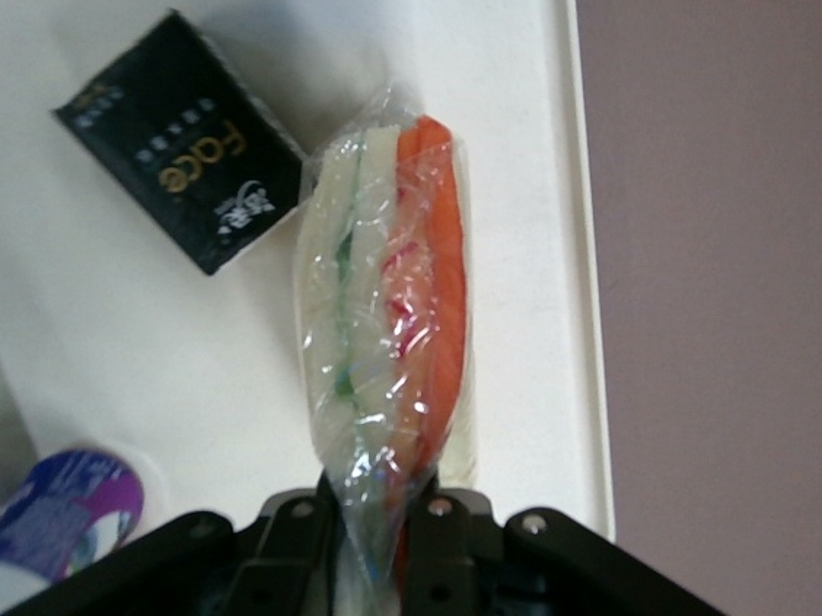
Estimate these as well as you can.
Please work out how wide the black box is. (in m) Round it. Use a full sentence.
The real width of the black box is roughly 0.07 meters.
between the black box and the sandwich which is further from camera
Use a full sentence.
Comparing the black box with the sandwich, the object at greater depth is the black box.
